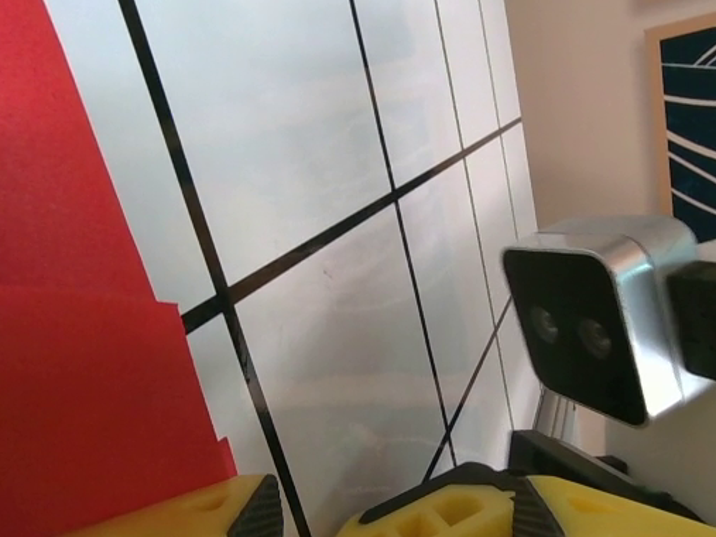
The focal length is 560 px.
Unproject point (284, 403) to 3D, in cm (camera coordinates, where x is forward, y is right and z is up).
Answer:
(13.1, -1.7, -3.2)

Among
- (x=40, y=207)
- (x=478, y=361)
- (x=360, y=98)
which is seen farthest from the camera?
(x=478, y=361)

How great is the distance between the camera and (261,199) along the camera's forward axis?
0.132 metres

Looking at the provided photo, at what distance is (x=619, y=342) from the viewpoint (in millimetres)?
111

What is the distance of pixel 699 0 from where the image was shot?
0.443 meters

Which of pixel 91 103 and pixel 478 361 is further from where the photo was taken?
pixel 478 361

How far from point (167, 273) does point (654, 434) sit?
0.397 feet

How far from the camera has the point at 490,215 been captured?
1.081 ft

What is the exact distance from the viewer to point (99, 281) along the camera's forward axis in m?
0.080

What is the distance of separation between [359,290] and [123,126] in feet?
0.289

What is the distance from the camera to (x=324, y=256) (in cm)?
15.4

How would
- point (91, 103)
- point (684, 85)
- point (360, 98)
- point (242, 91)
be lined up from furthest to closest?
1. point (684, 85)
2. point (360, 98)
3. point (242, 91)
4. point (91, 103)

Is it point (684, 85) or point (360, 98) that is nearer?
point (360, 98)

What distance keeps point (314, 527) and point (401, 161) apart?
13.2 centimetres

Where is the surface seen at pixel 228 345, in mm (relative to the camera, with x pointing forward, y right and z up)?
(116, -27, -16)

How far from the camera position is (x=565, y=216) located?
52.6 centimetres

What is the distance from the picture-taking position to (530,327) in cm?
13.6

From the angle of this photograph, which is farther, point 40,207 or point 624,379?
point 624,379

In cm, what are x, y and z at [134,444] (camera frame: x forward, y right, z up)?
(8.0, -3.2, -2.5)

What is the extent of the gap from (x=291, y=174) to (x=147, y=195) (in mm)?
48

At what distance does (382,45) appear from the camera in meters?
0.205

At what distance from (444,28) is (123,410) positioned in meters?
0.255

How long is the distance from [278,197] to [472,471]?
0.088 meters
